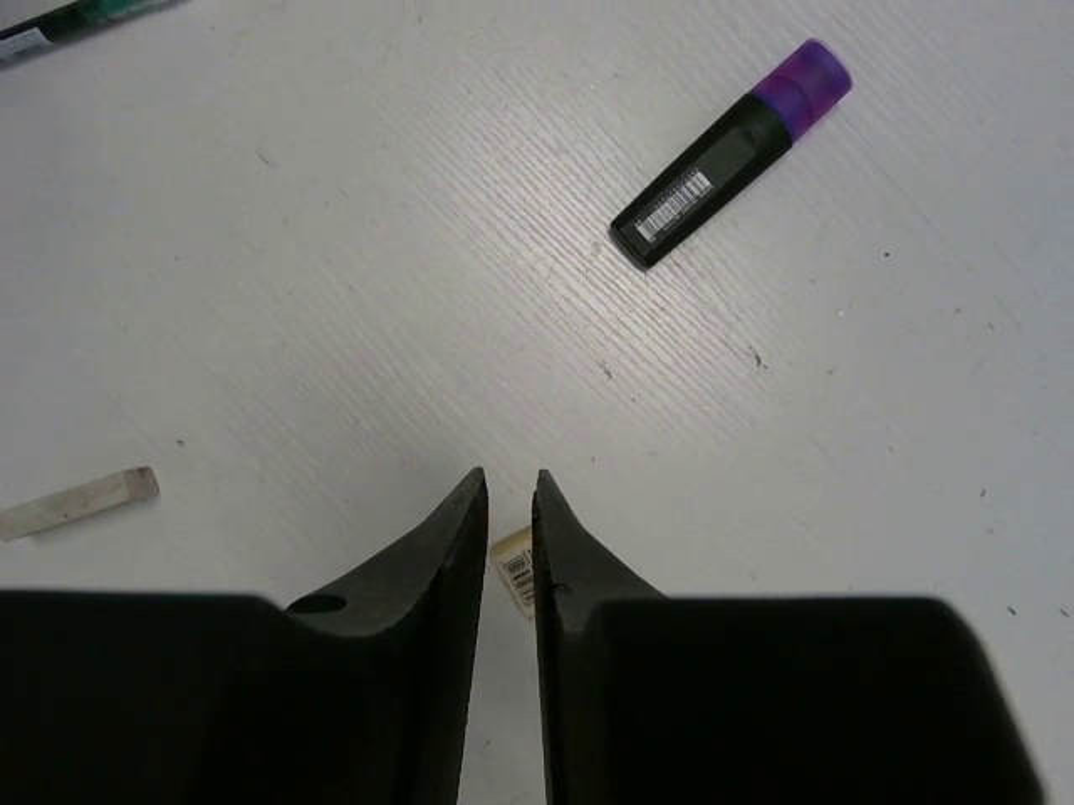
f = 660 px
The purple marker at (x=759, y=129) — how wide is it in reality (cm)? Digits only. Answer: 2.5
Find the distance between the purple marker at (x=759, y=129) and the green highlighter at (x=42, y=29). In cm, please. Digits only. Answer: 28.5
Whats the length of the purple marker at (x=759, y=129)
In cm, please. Digits only. Answer: 10.8
How far does the camera sit from the green highlighter at (x=42, y=29) (cm)? Digits only. Answer: 25.9
